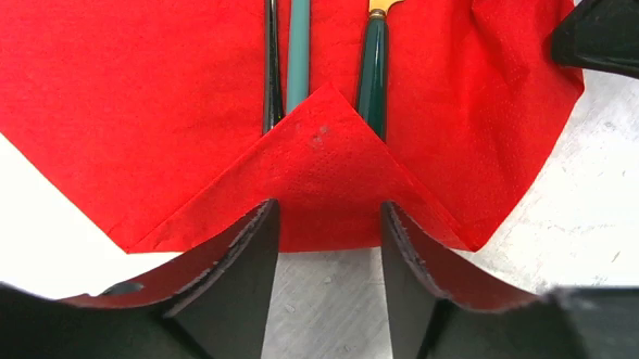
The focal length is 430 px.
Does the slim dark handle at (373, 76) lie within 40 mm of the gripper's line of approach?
Yes
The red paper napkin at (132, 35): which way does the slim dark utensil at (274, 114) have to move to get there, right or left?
Left
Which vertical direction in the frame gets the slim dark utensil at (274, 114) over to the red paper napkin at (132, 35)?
Up
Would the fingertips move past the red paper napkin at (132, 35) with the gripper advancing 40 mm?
No
